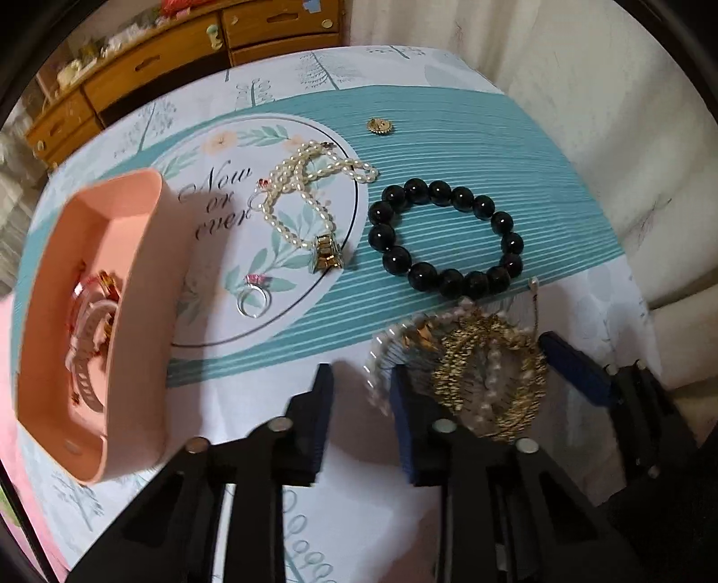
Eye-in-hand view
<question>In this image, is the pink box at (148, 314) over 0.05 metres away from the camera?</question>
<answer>Yes.</answer>
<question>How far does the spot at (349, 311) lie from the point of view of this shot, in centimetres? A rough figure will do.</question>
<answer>14</answer>
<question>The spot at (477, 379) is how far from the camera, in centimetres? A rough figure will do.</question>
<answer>13</answer>
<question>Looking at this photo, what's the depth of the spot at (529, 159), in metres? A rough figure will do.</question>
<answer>0.19</answer>
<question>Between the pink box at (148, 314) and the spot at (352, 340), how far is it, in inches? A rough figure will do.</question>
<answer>4</answer>
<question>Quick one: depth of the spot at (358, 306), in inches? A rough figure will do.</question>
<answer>6</answer>
